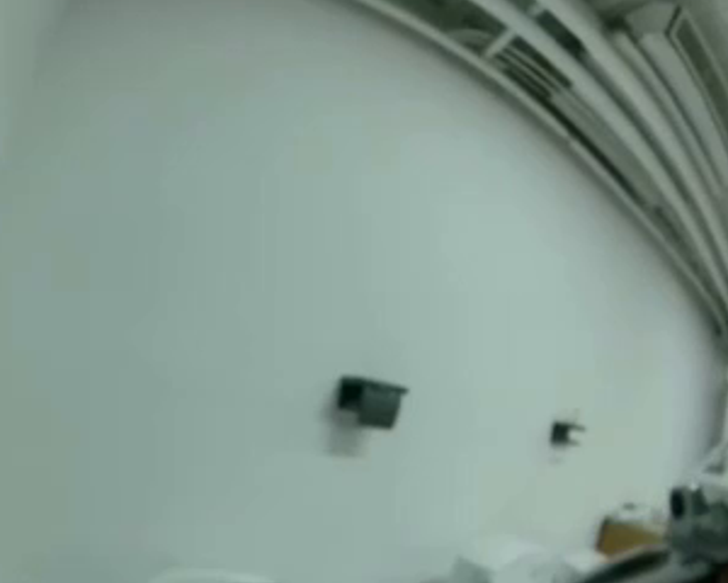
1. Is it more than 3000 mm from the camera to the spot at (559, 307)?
Nope
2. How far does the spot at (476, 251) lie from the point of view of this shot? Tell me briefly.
The depth is 1452 mm.
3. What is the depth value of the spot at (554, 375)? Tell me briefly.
It's about 1609 mm away.
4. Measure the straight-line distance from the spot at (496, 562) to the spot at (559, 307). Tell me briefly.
Roughly 1128 mm.
